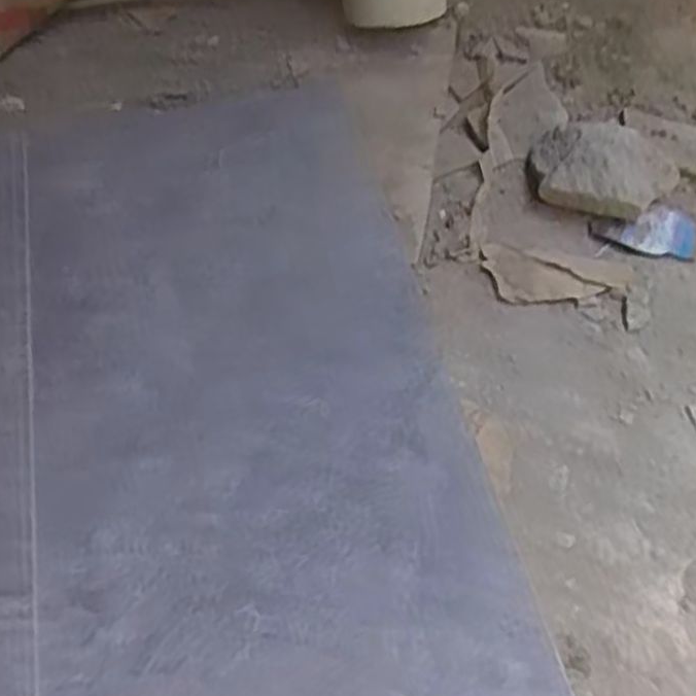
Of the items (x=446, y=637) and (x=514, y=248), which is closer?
(x=446, y=637)

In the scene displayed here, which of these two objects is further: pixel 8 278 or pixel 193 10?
pixel 193 10

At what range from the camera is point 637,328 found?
724 mm

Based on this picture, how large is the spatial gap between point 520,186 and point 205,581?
1.604ft

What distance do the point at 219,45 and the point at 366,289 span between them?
0.408 m

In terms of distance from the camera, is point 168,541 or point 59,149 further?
point 59,149

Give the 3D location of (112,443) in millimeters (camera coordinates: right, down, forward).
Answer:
(-167, 68, 578)

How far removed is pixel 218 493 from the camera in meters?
0.565

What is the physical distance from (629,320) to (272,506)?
36.3 centimetres

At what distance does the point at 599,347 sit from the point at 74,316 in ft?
1.433

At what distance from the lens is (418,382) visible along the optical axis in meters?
0.635

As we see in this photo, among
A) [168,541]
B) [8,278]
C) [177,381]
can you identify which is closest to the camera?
[168,541]

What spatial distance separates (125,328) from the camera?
64.7cm

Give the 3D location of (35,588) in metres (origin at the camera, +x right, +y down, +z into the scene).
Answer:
(-0.200, 0.154, 0.519)

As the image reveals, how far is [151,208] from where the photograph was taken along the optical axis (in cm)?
73.1

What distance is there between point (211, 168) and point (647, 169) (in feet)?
1.321

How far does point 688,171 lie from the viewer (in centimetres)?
83.8

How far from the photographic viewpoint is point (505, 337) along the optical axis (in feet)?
2.280

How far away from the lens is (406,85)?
870 millimetres

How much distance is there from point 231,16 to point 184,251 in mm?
374

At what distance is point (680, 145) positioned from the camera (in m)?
0.857

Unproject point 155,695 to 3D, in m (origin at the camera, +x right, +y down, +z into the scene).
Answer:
(-0.115, 0.208, 0.489)

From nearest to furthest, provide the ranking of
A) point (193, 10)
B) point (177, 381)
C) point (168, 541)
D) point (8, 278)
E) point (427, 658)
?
point (427, 658)
point (168, 541)
point (177, 381)
point (8, 278)
point (193, 10)
